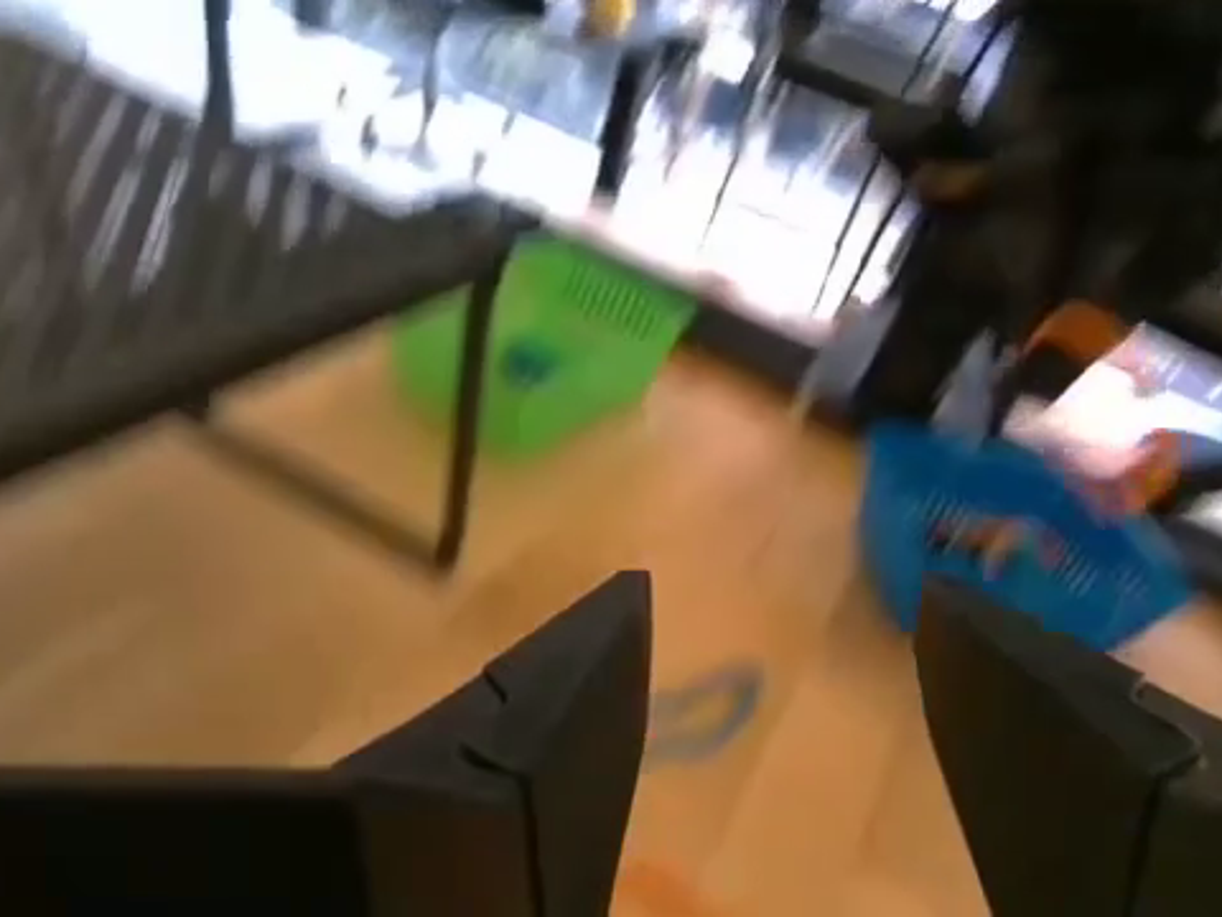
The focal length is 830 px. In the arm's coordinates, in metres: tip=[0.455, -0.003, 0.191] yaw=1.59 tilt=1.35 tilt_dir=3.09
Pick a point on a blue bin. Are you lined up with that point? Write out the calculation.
Blue bin: pixel (966, 495)
Going straight down, the gripper lands: below the image
Gap right in the image ≈ 0.196 m
Gap up in the image ≈ 0.315 m
Image right, in the arm's axes = (cos(yaw), sin(yaw)) = (cos(1.59), sin(1.59)) = (-0.019, 1.000)
Image up, in the arm's axes = (-sin(yaw), cos(yaw)) = (-1.000, -0.019)
Move = gap right × image right + gap up × image up = 0.196 × (-0.019, 1.000) + 0.315 × (-1.000, -0.019) = (-0.319, 0.190) m
Goal = tip + move = (0.455, -0.003) + (-0.319, 0.190) = (0.136, 0.187) m
Distance to move = √((-0.319)² + 0.190²) = 0.371 m
Lined up (within 0.02 m)? 0.371 ≥ 0.02, so no
